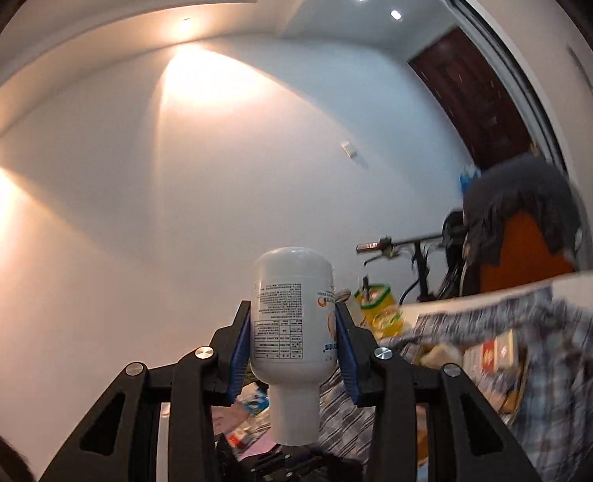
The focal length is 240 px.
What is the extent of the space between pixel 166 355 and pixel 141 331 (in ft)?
0.411

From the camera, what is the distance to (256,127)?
3.667 ft

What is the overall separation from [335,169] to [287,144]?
30.8 cm

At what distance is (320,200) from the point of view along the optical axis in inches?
47.38

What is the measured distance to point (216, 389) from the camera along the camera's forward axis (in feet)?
0.205

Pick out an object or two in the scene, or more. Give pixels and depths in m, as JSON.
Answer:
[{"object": "white plastic bottle", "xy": [291, 320], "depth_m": 0.089}]

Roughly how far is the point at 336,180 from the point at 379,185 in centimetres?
35.9

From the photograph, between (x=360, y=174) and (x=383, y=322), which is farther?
(x=360, y=174)

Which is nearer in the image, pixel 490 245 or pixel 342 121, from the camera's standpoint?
pixel 490 245

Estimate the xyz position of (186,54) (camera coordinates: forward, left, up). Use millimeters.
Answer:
(1008, 653, 1138)

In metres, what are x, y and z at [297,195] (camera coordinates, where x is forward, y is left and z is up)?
(1.140, -0.003, 0.219)

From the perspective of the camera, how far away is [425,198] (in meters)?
1.755

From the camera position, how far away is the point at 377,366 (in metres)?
0.070

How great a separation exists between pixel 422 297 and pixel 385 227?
61.7 cm

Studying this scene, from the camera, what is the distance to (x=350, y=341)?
3.33 inches

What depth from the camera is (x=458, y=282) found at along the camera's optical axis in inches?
38.54

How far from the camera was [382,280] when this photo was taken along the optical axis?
1295 millimetres

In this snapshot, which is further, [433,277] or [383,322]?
[433,277]
